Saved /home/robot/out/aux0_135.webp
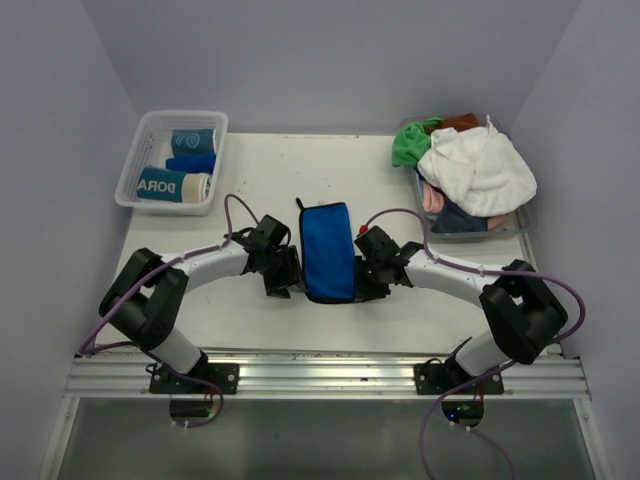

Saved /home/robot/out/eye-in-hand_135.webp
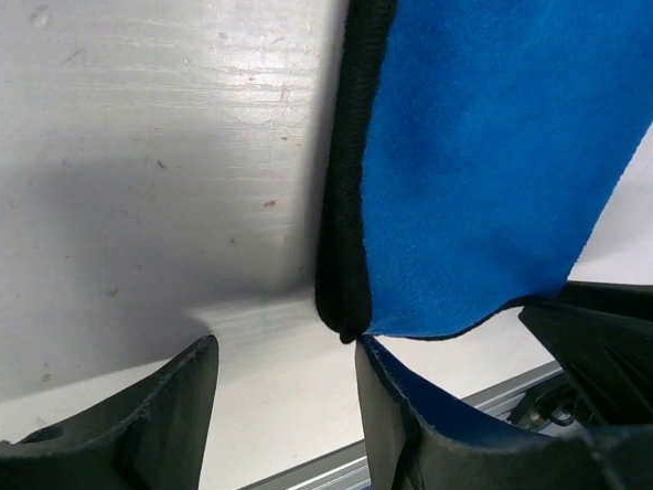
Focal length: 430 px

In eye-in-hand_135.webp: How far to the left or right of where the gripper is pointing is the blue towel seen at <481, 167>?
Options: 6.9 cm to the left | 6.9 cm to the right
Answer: 6.9 cm to the right
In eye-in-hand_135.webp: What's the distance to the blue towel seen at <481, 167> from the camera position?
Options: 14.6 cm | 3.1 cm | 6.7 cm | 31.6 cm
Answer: 14.6 cm
